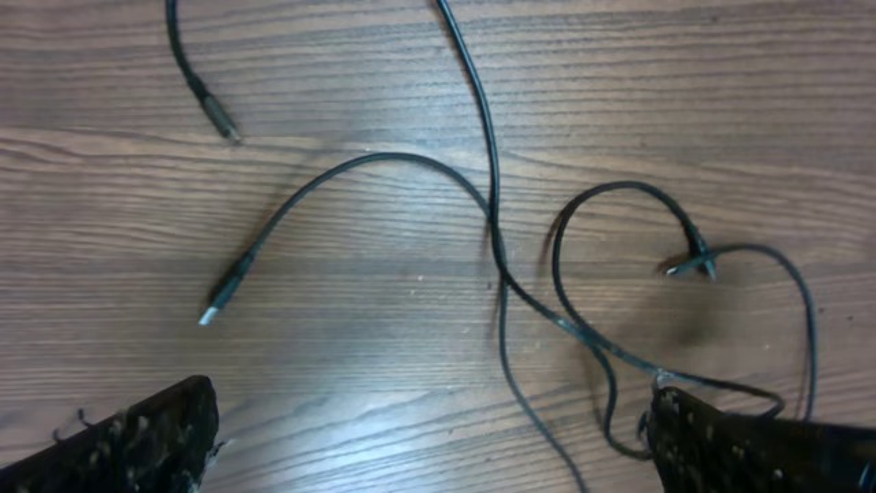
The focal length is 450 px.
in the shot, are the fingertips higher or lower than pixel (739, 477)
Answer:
higher
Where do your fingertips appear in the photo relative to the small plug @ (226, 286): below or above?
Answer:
below
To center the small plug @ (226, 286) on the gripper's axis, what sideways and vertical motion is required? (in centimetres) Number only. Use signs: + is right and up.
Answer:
(-12.3, -6.2)
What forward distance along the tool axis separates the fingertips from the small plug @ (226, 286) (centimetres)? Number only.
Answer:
15.0
